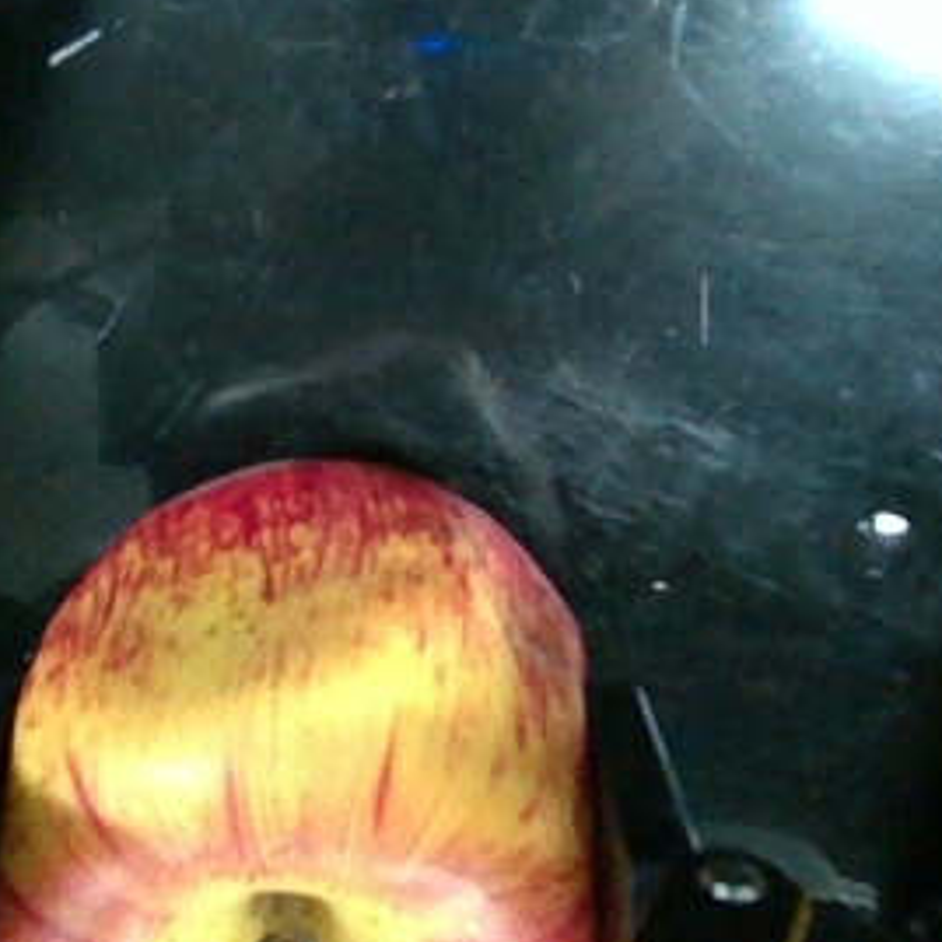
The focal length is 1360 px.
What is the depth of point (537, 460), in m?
0.183
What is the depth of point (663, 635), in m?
0.188
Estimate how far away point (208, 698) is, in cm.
13.2
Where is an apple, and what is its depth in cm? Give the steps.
Position in the image: (292, 653)
Edge pixels: (8, 784), (593, 784)
Size in pixels = 593 - 8 = 585 px
Actual size: about 5.9 cm
Distance = focal length * actual size / size in pixels = 1360 * 5.9 / 585 = 13.7 cm
